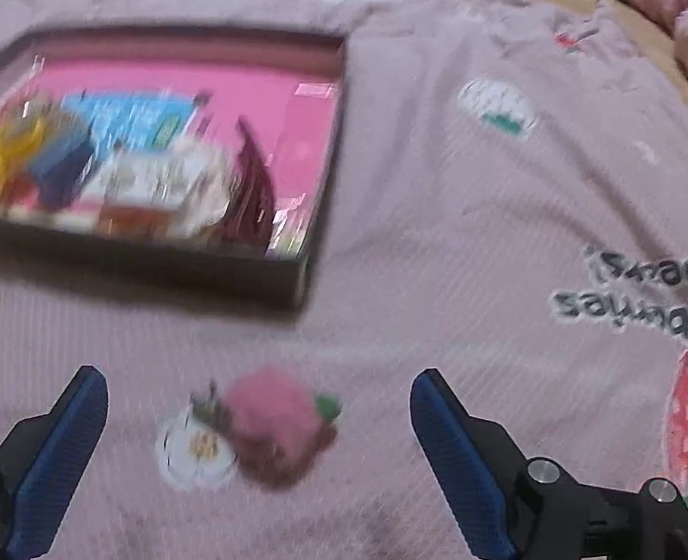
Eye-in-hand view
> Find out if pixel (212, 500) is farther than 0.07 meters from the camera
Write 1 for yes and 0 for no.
1
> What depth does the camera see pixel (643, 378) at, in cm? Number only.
20.1
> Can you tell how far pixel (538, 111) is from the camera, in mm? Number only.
326
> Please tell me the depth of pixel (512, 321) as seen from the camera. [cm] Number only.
21.8
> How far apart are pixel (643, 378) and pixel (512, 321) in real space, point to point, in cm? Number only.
8.2
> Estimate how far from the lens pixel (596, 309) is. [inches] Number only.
8.9
